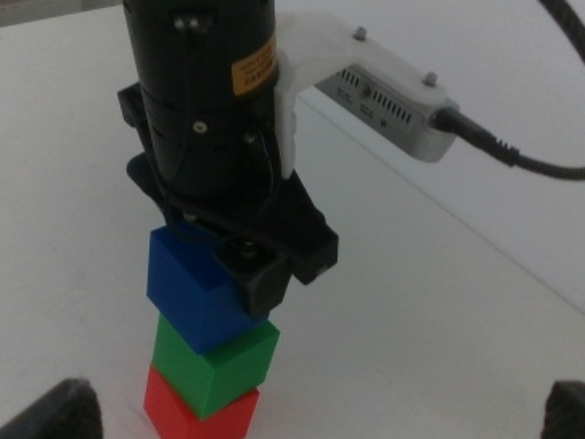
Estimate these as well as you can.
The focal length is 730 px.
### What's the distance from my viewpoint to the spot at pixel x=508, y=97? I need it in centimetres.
Approx. 63 cm

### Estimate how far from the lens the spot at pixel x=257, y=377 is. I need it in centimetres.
Approx. 43 cm

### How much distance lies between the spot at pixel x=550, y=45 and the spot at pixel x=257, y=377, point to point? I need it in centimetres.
Approx. 36 cm

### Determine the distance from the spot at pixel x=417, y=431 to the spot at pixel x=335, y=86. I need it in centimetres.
Approx. 29 cm

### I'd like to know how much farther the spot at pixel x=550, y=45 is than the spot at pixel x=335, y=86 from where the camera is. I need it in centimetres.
Approx. 26 cm

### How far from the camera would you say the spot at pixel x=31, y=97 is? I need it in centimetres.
Approx. 68 cm

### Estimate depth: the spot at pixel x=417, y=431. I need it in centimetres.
Approx. 52 cm

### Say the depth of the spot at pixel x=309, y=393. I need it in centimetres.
Approx. 52 cm

